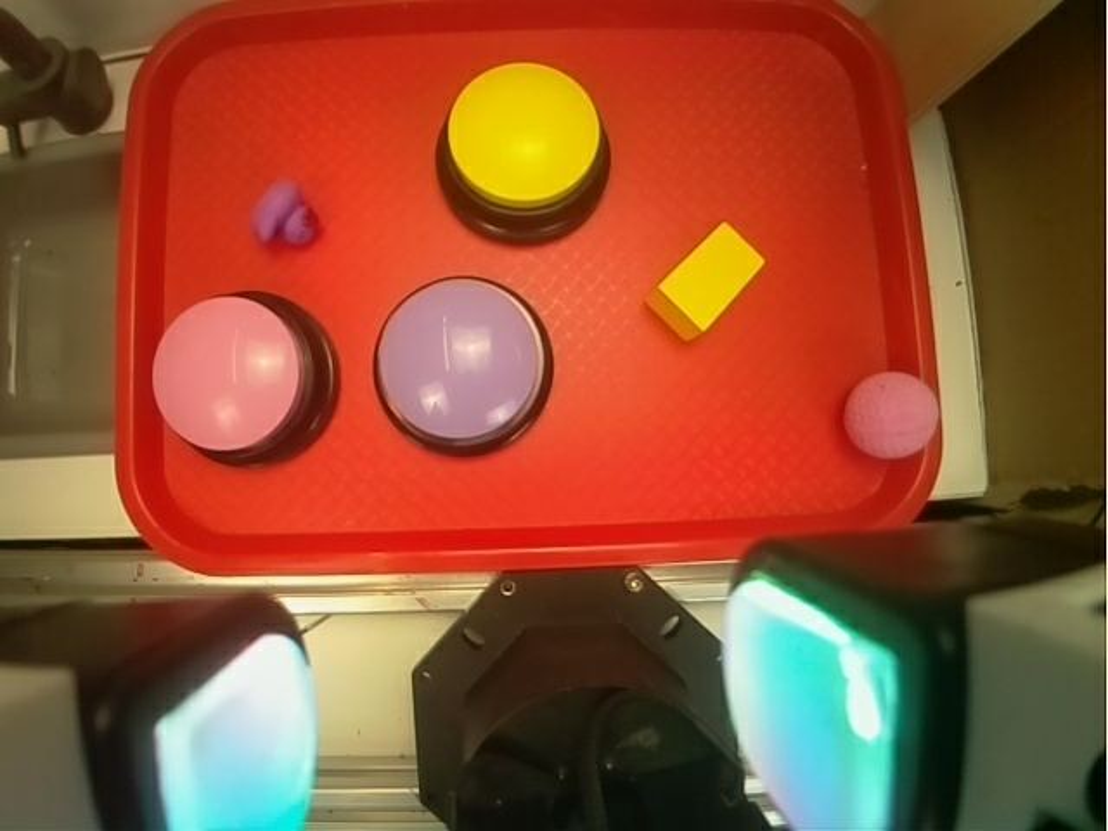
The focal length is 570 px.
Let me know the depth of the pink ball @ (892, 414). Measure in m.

It's 0.254 m away.

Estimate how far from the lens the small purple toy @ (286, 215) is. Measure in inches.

It's roughly 10.5 in from the lens.

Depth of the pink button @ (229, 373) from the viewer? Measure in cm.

Depth: 23.9 cm.

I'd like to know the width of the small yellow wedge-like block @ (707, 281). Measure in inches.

Approximately 1.2 in.

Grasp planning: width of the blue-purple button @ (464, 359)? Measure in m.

I'd estimate 0.074 m.

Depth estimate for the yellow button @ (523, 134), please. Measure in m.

Roughly 0.251 m.

